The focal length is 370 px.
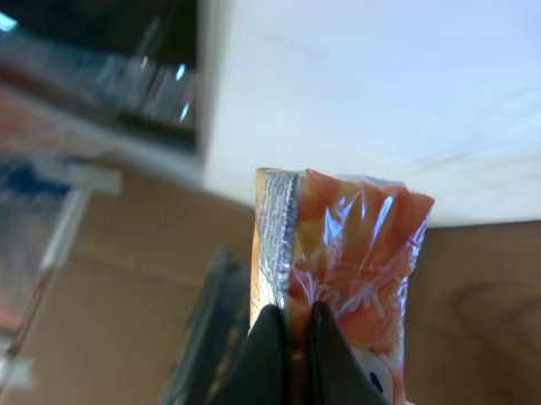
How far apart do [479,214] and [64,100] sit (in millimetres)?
889

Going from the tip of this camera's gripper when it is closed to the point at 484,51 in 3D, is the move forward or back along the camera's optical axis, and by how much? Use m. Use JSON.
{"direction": "forward", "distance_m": 0.084}

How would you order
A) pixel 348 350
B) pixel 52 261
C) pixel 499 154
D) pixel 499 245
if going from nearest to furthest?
pixel 348 350 → pixel 499 154 → pixel 499 245 → pixel 52 261

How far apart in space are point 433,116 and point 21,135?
0.932 m

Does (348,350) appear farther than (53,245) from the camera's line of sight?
No

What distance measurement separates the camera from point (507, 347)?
34.8 centimetres

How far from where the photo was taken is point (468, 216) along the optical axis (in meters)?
0.439

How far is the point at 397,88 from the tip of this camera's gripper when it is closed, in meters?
0.197

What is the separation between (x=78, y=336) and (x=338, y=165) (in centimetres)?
73.8

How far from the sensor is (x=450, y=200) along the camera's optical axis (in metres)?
0.406

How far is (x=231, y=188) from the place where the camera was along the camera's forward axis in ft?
2.761

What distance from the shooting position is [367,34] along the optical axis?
198 mm

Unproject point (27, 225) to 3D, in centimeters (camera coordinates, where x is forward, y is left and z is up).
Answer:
(85.1, 54.8, -5.2)

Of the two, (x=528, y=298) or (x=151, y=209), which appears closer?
(x=528, y=298)

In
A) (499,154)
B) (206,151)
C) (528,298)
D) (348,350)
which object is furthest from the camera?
(206,151)

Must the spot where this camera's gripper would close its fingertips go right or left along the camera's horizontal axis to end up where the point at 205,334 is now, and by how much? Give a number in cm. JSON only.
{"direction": "left", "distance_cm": 8.7}

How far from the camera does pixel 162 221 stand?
900 mm

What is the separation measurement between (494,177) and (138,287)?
2.584 ft

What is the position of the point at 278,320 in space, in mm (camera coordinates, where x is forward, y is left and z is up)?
(87, -2, -28)

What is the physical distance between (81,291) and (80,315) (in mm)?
52

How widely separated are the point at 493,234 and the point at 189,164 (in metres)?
0.688

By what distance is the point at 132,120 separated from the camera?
2.837 ft

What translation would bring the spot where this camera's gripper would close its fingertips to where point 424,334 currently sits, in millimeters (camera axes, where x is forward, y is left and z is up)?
(378, -199, -141)

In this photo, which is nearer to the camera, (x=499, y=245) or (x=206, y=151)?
(x=499, y=245)

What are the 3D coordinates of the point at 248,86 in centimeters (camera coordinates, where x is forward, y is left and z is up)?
(31.1, 1.8, 9.9)

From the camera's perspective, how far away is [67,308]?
2.763ft

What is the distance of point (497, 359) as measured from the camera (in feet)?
1.161
